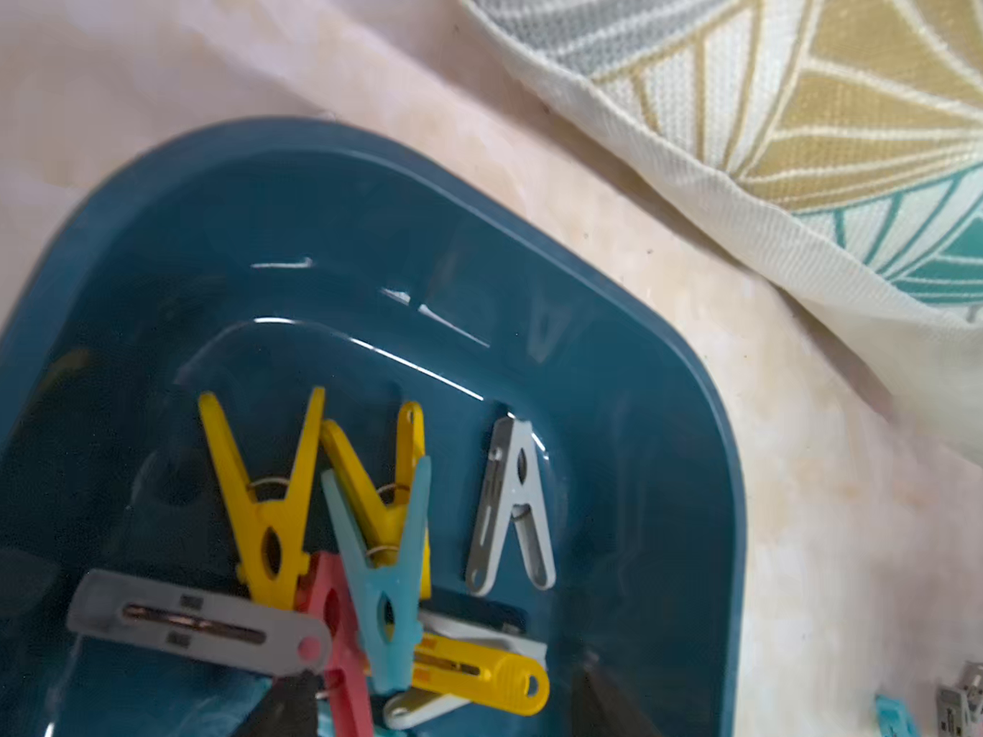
### How far must the jaws travel forward to reach the level of the yellow peg @ (272, 521) (inches)? Number only.
1.4

### Along the approach axis, how far is the teal clothespin @ (900, 733) ahead of the jaws (inches)? Number only.
4.7

### On the wrist camera, does the arm need to shift up or down to be pointed dead at the teal clothespin @ (900, 733)?
down

### Lateral offset, tool tip to the teal clothespin @ (900, 733) (inches)? Number only. Count right as positive.
10.9

### Horizontal alignment with the yellow peg @ (272, 521) requires moving which way, left or right?
left

